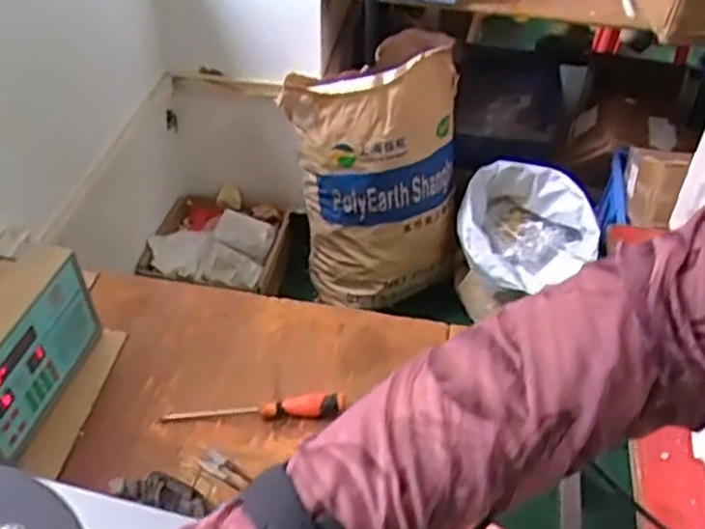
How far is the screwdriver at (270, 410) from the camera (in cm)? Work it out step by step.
Edge pixels: (163, 415), (342, 410)
Physical span parallel to the image plane ≈ 21.9 cm
Apparent span = sqrt((342 - 163)^2 + (415 - 410)^2) = 179 px
Focal length ≈ 710 px
Depth = focal length * physical span / apparent span = 710 * 21.9 / 179 = 86.9 cm
